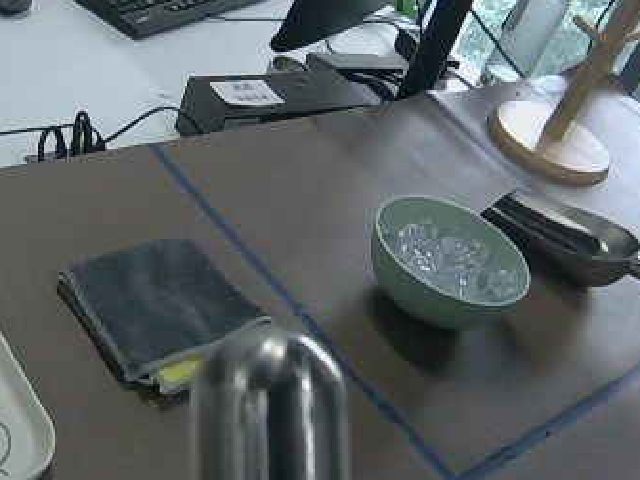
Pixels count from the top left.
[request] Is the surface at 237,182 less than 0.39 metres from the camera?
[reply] No
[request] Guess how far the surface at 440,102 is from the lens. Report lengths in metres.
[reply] About 1.103 metres.
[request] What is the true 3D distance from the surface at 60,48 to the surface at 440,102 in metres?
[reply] It's about 0.480 metres.
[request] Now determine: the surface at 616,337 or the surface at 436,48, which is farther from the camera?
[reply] The surface at 436,48 is further away.
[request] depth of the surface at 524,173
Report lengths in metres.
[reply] Its depth is about 1.032 metres.
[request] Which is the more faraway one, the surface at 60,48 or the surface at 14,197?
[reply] The surface at 60,48.
